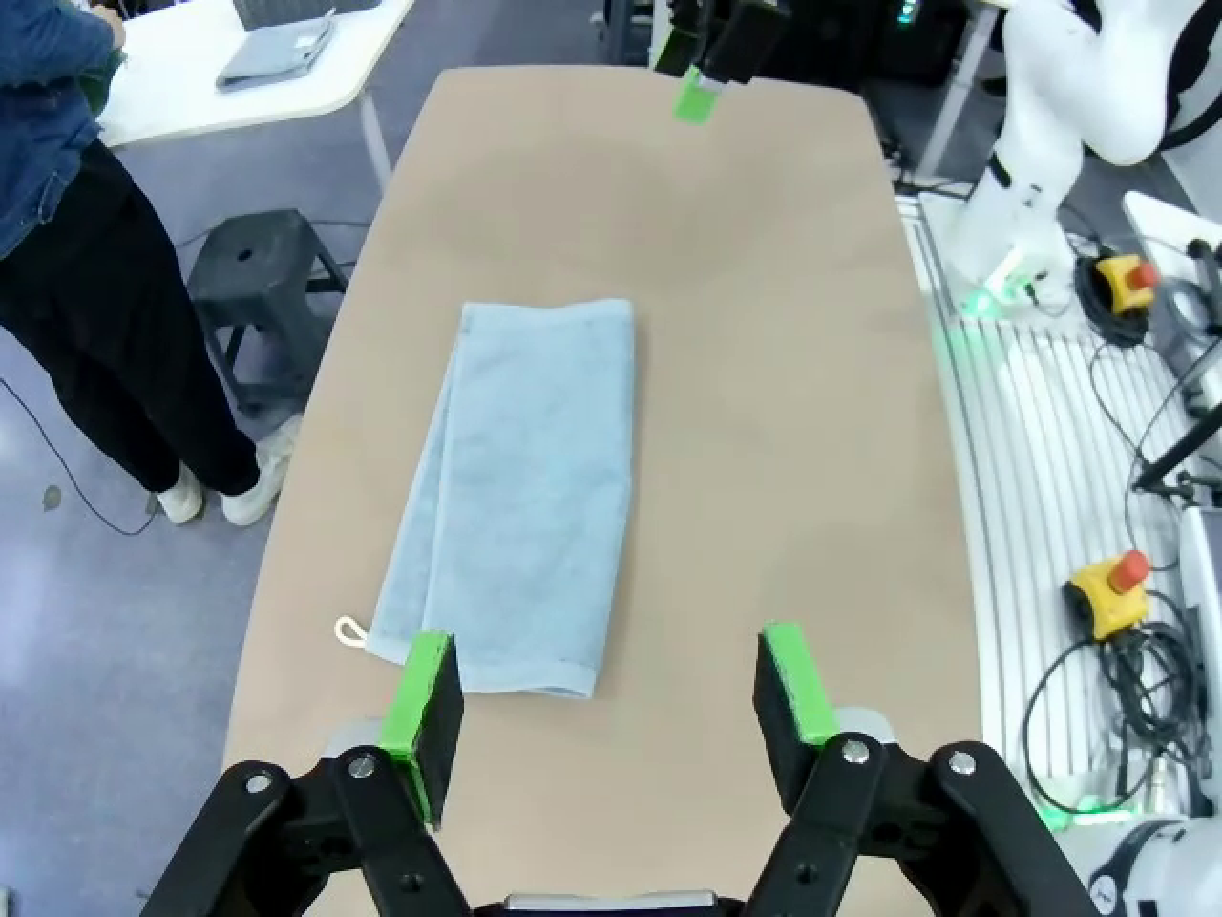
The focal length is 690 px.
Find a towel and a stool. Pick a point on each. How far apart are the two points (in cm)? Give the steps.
Towel: pixel (516, 516), depth ≈ 55.3 cm
Stool: pixel (252, 277), depth ≈ 130.4 cm
Difference in the image plane ≈ 81.8 cm
Depth difference = 130.4 - 55.3 = 75.1 cm
Total distance = sqrt(difference in the image plane^2 + depth difference^2) = sqrt(81.8^2 + 75.1^2) = 111.0 cm
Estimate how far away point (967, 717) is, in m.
0.481
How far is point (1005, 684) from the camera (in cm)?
62.6
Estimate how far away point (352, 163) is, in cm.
207.6
